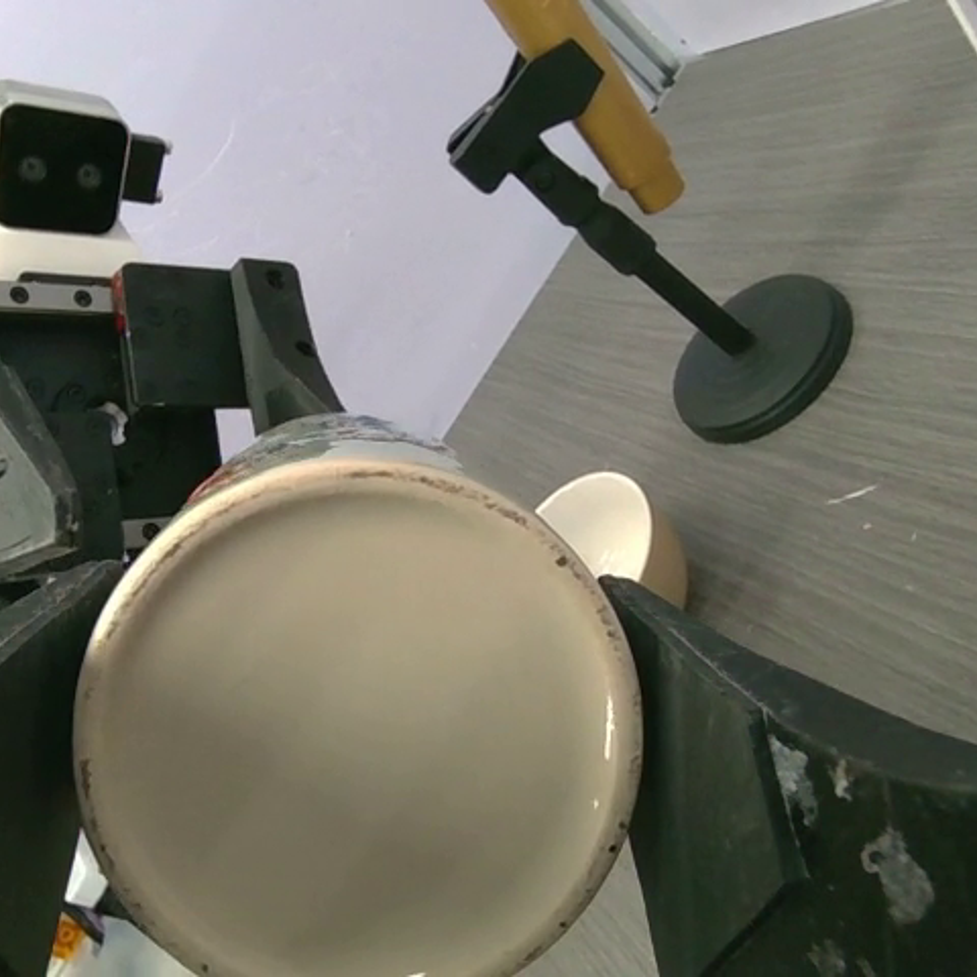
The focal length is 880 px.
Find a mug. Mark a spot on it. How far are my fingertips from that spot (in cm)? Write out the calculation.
Where the fingertips would meet: pixel (353, 591), depth ≈ 14.9 cm
Mug: pixel (357, 707), depth ≈ 10.9 cm
Forward = object depth - fingertip depth = 10.9 - 14.9 = -4.0 cm
Right of the fingertips ≈ 0.1 cm
Down from the fingertips ≈ 1.0 cm
Straight-line distance = sqrt(forward^2 + right^2 + down^2) = sqrt((-4.0)^2 + 0.1^2 + 1.0^2) = 4.1 cm
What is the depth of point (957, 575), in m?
0.360
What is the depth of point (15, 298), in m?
0.269
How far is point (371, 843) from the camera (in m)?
0.109
